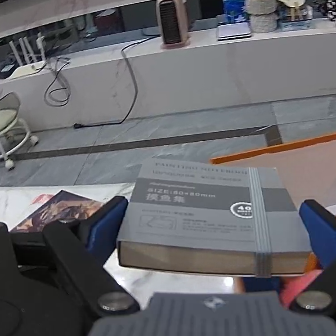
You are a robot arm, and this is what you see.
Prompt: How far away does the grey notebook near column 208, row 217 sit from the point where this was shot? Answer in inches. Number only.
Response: 5.2

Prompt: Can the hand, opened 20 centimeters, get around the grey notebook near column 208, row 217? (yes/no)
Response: yes

